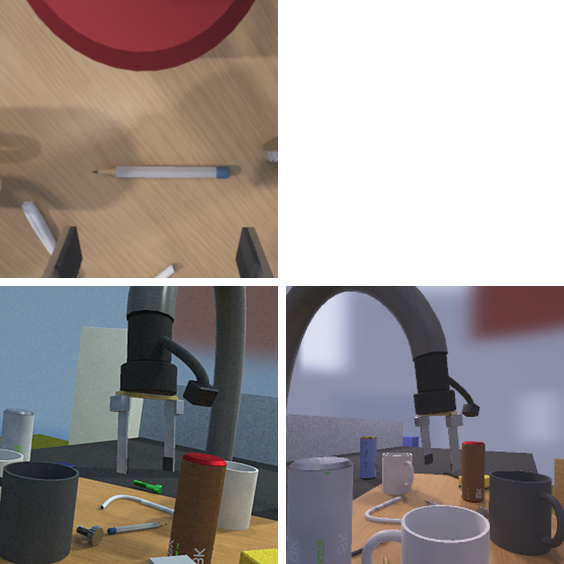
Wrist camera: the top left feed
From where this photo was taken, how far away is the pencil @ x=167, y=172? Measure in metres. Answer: The pencil @ x=167, y=172 sits about 0.200 m away.
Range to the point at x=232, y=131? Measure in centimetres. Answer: Roughly 19.4 cm from the viewpoint.
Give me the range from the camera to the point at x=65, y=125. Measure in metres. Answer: It's roughly 0.206 m from the lens.
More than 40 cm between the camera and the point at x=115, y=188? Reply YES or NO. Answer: NO
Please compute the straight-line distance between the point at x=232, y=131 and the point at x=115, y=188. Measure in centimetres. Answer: Looks like 10.0 cm.
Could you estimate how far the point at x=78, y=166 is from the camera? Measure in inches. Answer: Estimated at 8.4 in.
